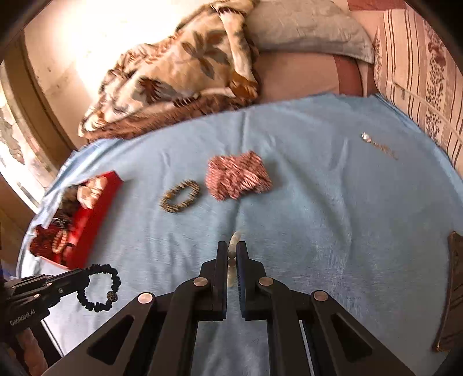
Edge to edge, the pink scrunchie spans 84mm.
